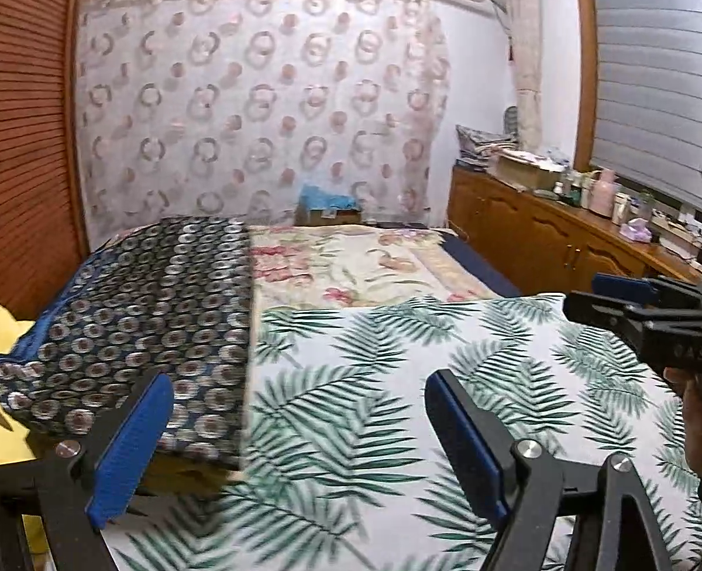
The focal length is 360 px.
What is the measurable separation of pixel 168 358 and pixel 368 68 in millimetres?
2078

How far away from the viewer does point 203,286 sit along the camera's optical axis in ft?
0.952

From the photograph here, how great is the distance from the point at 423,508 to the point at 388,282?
973 millimetres

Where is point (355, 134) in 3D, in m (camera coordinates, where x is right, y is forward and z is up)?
(0.045, 1.993, 0.880)

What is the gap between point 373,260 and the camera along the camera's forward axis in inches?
51.88

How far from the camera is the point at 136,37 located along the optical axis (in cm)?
133.2

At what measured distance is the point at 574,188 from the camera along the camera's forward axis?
1646 millimetres

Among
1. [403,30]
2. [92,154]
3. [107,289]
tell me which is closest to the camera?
[107,289]

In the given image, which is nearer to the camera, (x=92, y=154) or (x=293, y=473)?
(x=293, y=473)

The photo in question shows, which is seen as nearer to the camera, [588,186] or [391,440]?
[391,440]

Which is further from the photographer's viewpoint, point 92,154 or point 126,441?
point 92,154

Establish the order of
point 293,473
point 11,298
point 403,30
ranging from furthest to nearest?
1. point 403,30
2. point 11,298
3. point 293,473

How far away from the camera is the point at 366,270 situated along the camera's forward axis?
4.084ft

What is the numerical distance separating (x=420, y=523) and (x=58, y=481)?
23.4cm

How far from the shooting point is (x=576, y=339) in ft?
1.460

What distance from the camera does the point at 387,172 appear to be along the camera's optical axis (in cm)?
214.1

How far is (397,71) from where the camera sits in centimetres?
186.0

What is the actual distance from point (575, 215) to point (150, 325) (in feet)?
5.694

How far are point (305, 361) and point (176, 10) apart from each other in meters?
2.009

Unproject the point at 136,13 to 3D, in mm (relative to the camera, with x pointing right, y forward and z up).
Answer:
(-1077, 1258, 1476)

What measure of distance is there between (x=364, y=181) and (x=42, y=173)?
1.749 metres

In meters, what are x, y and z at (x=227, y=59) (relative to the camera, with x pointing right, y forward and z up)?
(-0.619, 1.579, 1.217)

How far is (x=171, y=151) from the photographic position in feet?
5.625
